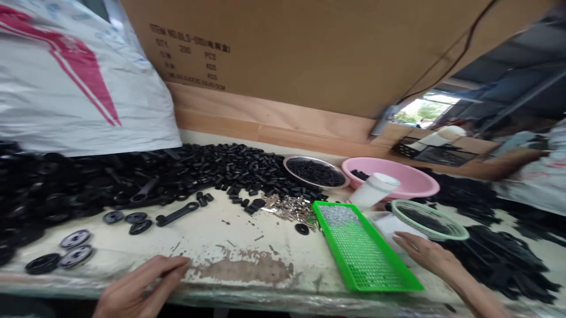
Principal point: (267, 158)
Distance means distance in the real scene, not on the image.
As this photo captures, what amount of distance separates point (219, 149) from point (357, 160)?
69.9 cm

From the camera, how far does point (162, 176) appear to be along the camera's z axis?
430 mm

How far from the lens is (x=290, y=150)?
70.2 cm

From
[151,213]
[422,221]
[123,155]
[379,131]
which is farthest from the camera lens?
[379,131]

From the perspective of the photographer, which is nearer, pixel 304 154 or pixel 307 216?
pixel 307 216

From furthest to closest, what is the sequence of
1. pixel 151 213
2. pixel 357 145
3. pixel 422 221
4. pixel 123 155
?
pixel 357 145 → pixel 422 221 → pixel 123 155 → pixel 151 213

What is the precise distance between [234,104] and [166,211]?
0.536 metres

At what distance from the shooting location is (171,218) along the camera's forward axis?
1.087ft

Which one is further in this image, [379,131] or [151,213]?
[379,131]

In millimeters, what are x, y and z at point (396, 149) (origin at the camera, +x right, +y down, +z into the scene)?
(633, -61, 675)

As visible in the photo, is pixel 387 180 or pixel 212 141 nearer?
pixel 387 180

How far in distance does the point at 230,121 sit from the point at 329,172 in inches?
21.38

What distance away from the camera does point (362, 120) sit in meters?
0.589

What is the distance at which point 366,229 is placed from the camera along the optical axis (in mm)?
408

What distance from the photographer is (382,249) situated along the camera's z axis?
358 millimetres

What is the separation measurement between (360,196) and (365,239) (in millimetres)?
155

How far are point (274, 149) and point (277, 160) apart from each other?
85 millimetres

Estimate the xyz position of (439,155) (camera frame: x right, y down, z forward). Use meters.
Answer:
(0.835, -0.021, 0.669)

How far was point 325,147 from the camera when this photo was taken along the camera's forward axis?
2.244 feet

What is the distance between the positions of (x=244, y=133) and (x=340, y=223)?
57.9 centimetres

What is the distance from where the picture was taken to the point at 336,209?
44.5 cm

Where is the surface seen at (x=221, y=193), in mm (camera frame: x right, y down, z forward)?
(-147, 148, 441)

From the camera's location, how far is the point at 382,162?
68.2 centimetres
